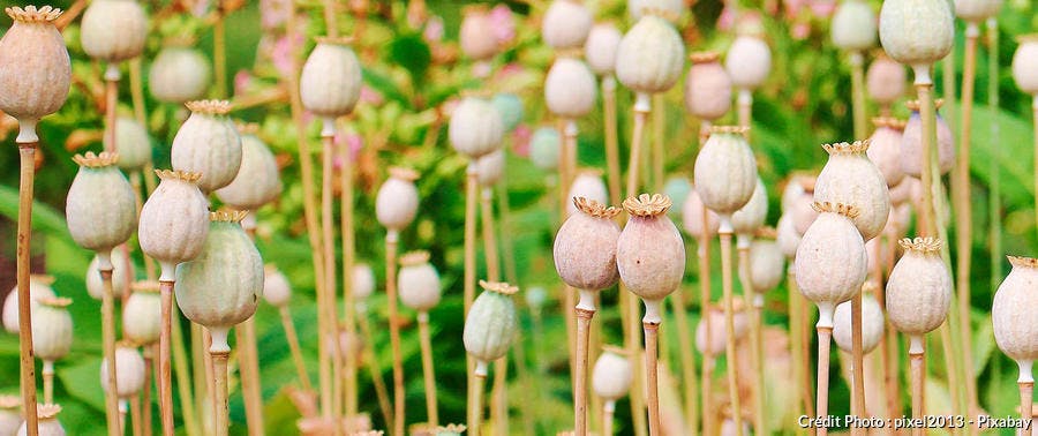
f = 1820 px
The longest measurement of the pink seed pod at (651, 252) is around 5.1cm.
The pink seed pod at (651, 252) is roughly 2.7cm across.
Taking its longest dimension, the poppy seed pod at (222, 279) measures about 5.8cm.
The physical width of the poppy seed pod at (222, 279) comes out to 3.6cm.
